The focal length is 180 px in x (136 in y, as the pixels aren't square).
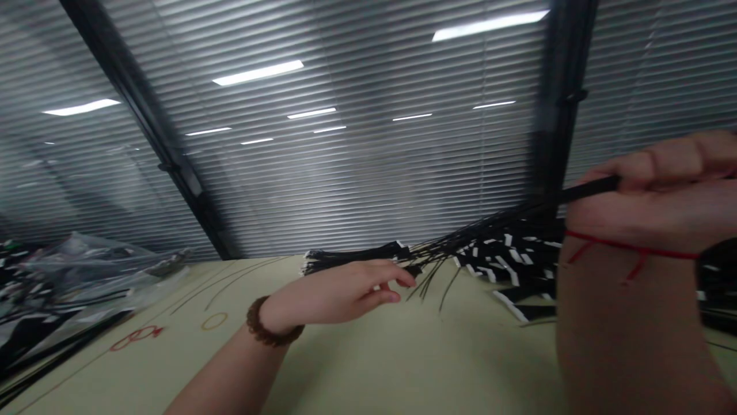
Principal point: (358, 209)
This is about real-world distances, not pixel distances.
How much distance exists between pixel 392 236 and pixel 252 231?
0.508 m

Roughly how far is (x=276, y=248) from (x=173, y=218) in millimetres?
377

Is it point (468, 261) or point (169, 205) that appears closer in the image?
point (468, 261)

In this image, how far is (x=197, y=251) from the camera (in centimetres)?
67.6

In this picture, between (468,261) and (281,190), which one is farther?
(281,190)

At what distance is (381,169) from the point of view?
0.530 m

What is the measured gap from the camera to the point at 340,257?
1.915 feet

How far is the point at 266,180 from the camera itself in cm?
58.3

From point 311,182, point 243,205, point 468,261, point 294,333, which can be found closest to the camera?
point 294,333

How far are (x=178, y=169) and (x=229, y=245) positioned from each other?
371 millimetres

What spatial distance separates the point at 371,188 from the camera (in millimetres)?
553

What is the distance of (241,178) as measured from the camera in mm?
588

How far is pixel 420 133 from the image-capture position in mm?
487

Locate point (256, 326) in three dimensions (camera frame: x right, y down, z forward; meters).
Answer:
(-0.086, 0.131, 0.154)

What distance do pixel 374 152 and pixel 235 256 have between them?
717mm

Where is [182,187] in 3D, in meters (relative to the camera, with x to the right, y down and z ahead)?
(-0.548, -0.089, 0.569)

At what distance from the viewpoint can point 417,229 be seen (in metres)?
0.588

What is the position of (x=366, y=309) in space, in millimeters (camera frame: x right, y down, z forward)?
(8, 131, 181)

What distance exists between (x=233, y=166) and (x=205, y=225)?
11.79 inches

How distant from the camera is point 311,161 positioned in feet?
1.789

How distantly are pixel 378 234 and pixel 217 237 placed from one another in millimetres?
579

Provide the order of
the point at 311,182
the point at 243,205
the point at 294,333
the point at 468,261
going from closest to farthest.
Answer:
the point at 294,333 < the point at 468,261 < the point at 311,182 < the point at 243,205
